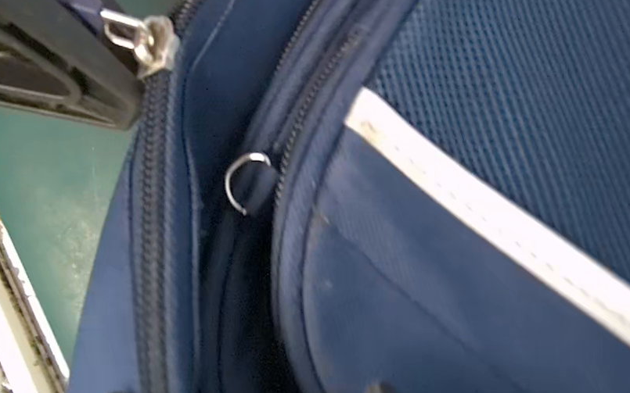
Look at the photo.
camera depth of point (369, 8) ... 13 centimeters
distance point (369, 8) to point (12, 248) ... 22 centimeters
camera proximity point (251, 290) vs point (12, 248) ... point (251, 290)
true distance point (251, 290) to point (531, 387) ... 6 centimeters
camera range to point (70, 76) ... 10 centimeters
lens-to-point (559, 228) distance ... 12 centimeters
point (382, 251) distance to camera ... 11 centimeters
